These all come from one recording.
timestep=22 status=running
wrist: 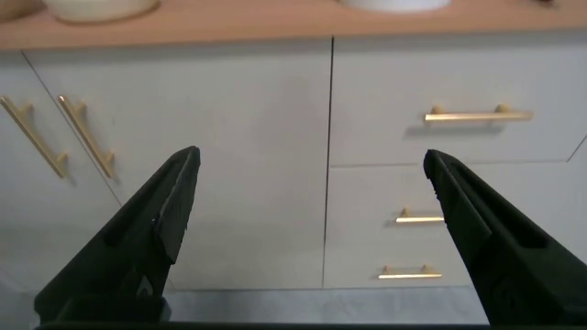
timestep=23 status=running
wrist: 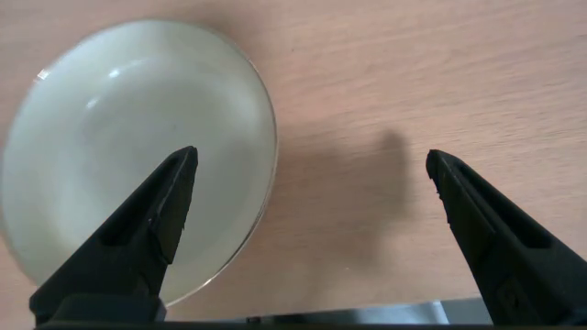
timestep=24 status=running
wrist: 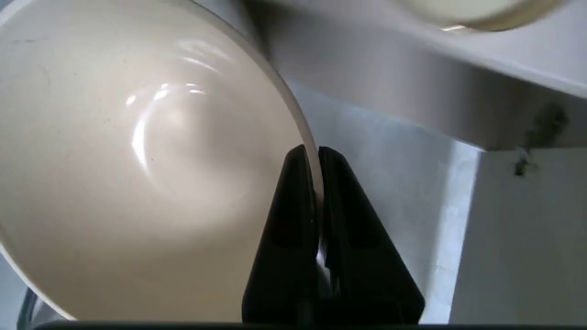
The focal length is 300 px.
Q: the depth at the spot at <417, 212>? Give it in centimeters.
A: 66.5 cm
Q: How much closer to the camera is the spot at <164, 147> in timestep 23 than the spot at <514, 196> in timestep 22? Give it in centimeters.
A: 29.5 cm
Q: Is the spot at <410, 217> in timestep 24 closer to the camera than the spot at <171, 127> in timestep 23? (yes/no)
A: No
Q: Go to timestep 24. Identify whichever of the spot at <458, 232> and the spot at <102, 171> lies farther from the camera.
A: The spot at <458, 232>
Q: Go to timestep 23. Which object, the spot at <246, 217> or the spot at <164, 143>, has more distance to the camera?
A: The spot at <164, 143>
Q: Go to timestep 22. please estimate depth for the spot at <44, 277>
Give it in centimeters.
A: 69.9 cm
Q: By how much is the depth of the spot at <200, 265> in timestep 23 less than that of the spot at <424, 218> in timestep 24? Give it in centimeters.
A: 49.4 cm
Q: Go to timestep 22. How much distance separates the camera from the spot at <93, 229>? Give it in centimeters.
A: 56.3 cm
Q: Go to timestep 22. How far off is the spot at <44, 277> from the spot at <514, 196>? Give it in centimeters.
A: 99.3 cm
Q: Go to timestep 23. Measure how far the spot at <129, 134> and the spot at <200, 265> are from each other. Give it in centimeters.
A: 10.4 cm
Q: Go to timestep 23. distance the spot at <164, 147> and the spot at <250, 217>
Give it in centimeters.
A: 8.6 cm
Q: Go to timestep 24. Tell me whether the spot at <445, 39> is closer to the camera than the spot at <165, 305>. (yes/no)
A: No
